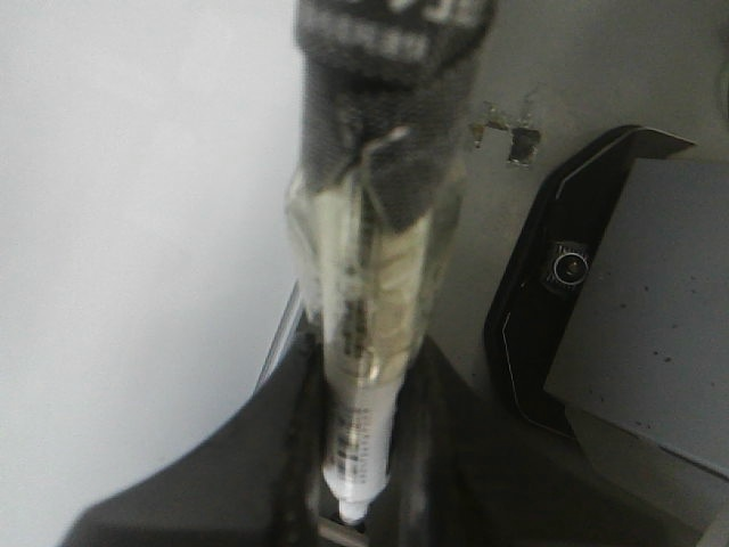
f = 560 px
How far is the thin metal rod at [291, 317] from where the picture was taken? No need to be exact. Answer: 15 in
